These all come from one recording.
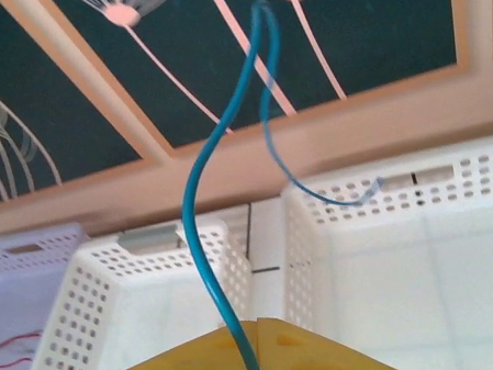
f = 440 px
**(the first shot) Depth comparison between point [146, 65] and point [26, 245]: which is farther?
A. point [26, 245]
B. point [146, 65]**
A.

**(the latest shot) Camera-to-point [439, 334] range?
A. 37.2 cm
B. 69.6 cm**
A.

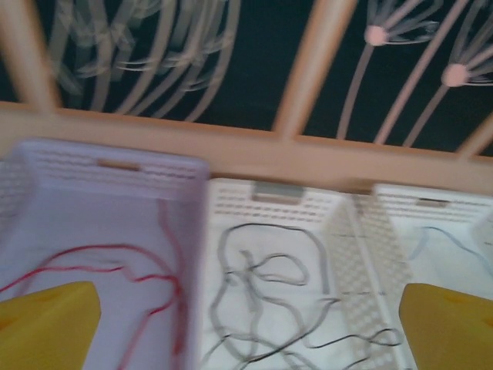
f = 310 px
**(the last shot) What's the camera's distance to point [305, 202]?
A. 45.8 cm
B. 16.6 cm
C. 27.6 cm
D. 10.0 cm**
A.

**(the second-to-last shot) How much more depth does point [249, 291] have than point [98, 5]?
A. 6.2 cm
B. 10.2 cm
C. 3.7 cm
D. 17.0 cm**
B.

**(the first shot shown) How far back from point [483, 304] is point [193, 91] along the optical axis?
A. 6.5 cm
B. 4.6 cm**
A.

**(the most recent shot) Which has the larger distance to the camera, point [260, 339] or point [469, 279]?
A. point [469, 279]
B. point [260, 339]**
A.

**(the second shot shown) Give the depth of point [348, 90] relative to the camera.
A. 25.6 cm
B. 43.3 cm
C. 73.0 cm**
B.

